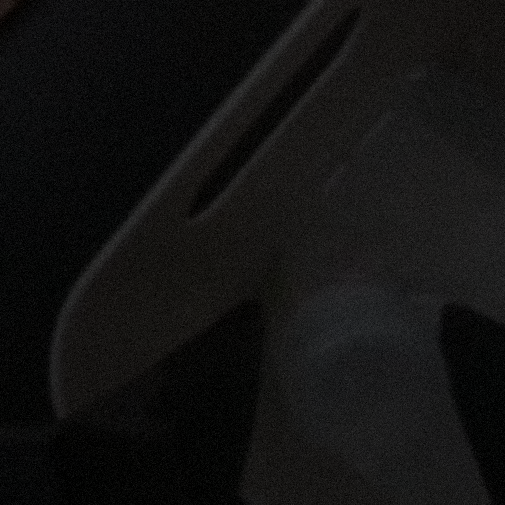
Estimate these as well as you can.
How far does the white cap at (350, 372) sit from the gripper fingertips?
0.5 inches

